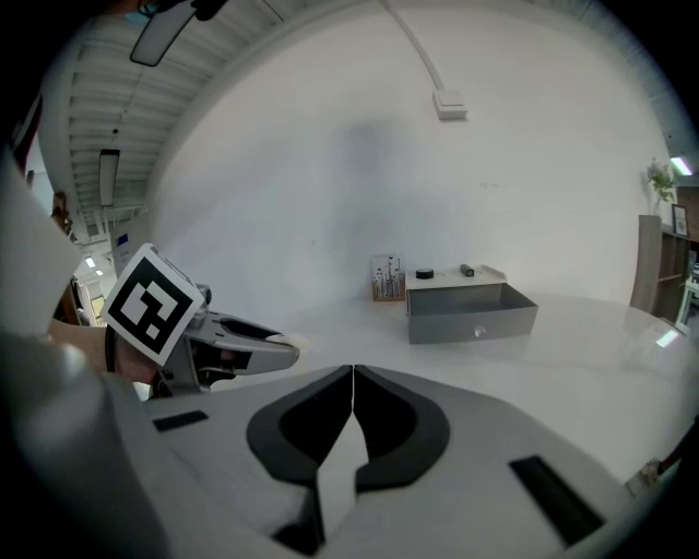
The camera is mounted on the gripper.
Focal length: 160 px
Query: Report the depth value at pixel (410,141). Answer in centimeters.
Result: 38.4
Query: Pixel (245,370) is how far from the camera, in centimeters?
Result: 13.0
Query: Between pixel (335,203) and pixel (245,370), what's the distance, in centimeters?
Result: 51.1
Query: Now find how far pixel (256,156) is from pixel (410,141). Answer in centimeters.
Result: 61.3
Query: How far is pixel (298,253) located from pixel (355,311), in centimeters?
Result: 31.3
Query: Which of these is closer to the viewer: pixel (355,311) or pixel (298,253)?
Result: pixel (355,311)
